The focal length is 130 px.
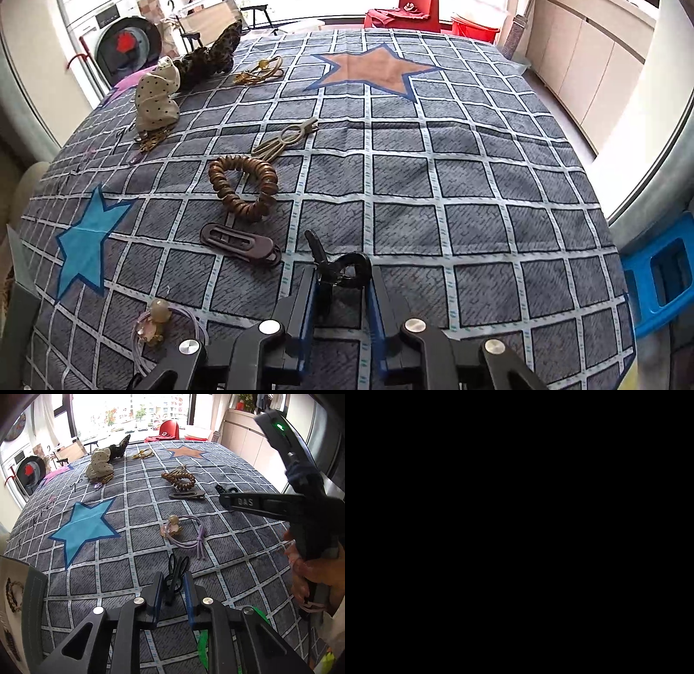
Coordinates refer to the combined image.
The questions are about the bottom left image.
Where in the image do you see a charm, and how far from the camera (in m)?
[183,532], 0.162 m

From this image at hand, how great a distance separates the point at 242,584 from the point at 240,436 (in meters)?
1.93

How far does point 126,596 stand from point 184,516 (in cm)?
12.2

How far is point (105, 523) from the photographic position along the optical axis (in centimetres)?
16.6

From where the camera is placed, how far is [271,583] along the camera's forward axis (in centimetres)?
12.7

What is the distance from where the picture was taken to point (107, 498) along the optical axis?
198 mm

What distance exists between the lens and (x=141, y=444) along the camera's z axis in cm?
38.0

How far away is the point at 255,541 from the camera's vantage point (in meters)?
0.16

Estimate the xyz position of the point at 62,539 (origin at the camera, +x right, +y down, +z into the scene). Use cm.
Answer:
(-16.8, -0.4, 14.9)

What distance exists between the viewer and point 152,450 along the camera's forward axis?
12.83 inches

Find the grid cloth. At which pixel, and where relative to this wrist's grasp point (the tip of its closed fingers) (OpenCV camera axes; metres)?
(129,514), offset (-0.061, -0.072, 0.046)

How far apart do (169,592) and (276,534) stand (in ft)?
0.62

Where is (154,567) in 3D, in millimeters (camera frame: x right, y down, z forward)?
(-20, 27, 136)

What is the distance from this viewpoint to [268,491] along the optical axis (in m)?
0.25

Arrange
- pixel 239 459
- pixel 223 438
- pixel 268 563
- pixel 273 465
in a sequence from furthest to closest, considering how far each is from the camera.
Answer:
pixel 223 438 > pixel 273 465 > pixel 239 459 > pixel 268 563

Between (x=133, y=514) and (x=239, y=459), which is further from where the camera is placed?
(x=239, y=459)

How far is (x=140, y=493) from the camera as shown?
0.20m

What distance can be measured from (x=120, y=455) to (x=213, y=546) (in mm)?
353

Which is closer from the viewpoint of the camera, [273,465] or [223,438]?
[273,465]
